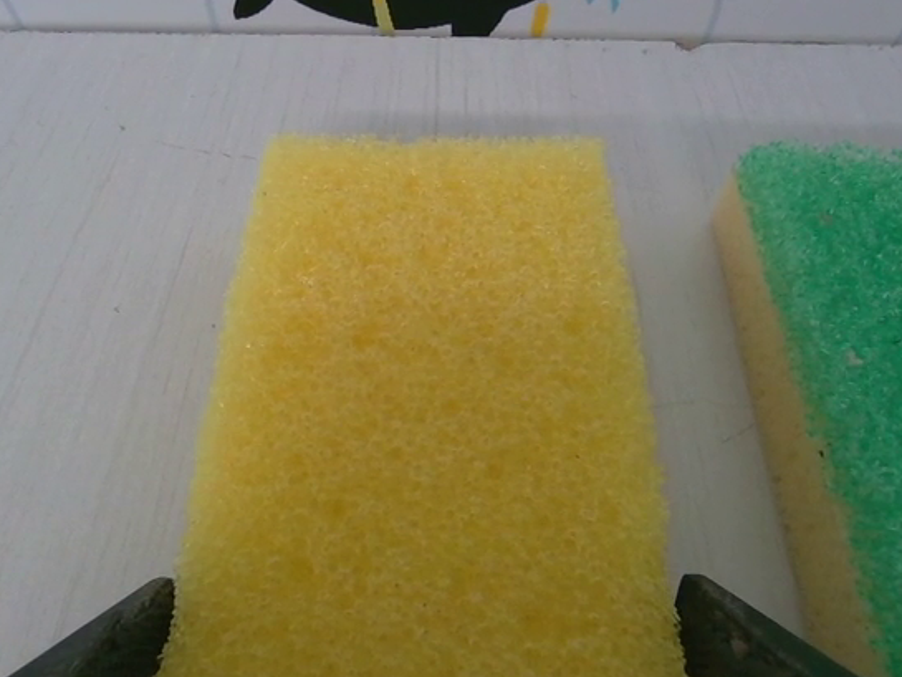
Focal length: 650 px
Turning the picture 90 degrees clockwise into portrait, which half would hold the green sponge at (x=826, y=232), the bottom or top? bottom
For an observer opposite the camera and looking at it, does the green sponge at (x=826, y=232) appear to the right of the yellow sponge at (x=421, y=576)? no
If the photo is rotated 90 degrees clockwise, which ends up farther left: the yellow sponge at (x=421, y=576) or the green sponge at (x=826, y=232)? the yellow sponge
